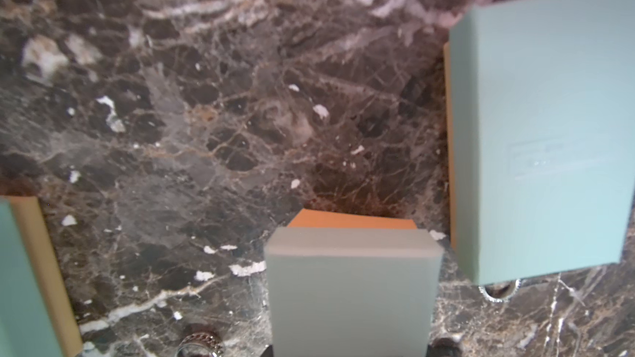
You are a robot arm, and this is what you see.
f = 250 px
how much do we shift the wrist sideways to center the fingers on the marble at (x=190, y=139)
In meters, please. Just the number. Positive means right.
-0.063
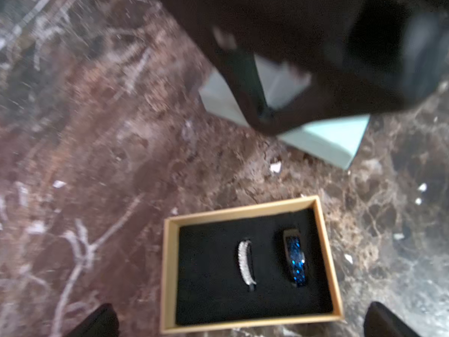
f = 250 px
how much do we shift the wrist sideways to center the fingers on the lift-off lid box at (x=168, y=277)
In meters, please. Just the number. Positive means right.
-0.034
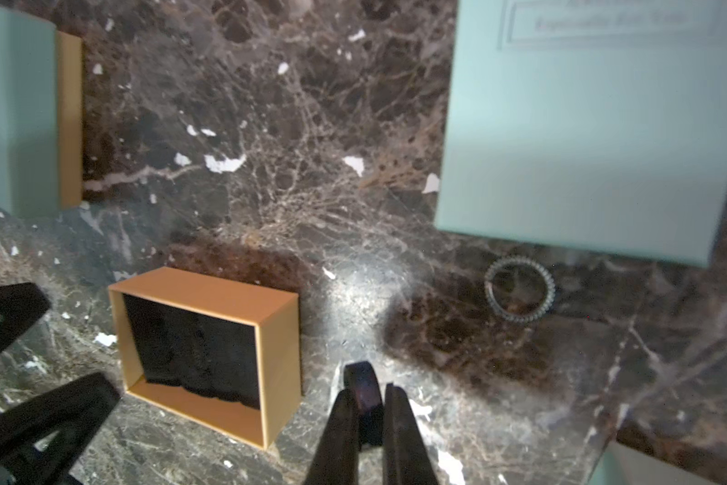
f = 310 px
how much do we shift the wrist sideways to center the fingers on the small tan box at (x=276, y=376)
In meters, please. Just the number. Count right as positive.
-0.034
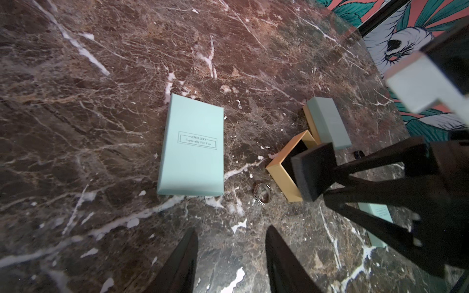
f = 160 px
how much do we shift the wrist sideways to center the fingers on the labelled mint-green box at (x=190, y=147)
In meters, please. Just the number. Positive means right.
-0.034
